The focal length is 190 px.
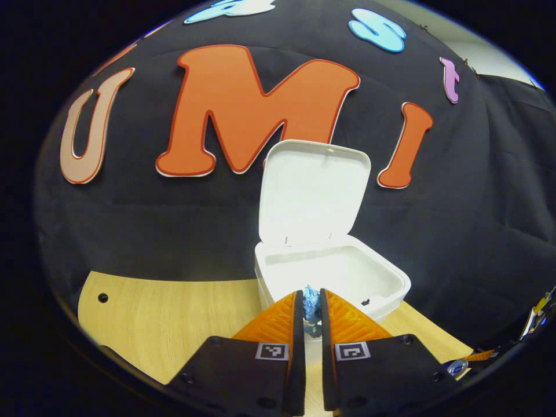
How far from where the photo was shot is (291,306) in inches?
4.19

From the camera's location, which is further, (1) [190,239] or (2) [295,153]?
(1) [190,239]

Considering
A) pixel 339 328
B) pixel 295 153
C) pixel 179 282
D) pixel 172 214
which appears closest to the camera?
pixel 339 328

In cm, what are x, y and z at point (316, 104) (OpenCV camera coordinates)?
(6.4, -22.8, 30.0)

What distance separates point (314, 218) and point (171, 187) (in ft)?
0.928

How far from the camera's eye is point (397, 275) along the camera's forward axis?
0.222 metres

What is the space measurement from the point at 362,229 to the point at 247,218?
0.309 metres

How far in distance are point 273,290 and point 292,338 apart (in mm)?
131

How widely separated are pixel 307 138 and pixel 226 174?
0.573 feet

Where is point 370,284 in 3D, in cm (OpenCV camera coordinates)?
(16.4, 15.9, 28.0)

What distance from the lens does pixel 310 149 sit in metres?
0.260

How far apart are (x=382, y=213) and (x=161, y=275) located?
25.77 inches

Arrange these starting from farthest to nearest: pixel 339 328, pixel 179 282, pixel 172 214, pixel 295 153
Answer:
1. pixel 179 282
2. pixel 172 214
3. pixel 295 153
4. pixel 339 328

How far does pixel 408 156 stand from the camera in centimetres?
41.3

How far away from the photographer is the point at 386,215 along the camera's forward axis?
0.475 meters

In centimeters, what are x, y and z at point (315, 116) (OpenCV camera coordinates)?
(6.6, -20.3, 31.5)

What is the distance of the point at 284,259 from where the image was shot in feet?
1.024

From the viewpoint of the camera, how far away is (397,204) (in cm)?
47.2

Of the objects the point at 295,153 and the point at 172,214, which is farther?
the point at 172,214

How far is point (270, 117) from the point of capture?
0.977 feet

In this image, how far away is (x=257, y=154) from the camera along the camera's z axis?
1.101 ft

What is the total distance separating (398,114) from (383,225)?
37.0 cm

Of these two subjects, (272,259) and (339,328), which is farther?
(272,259)
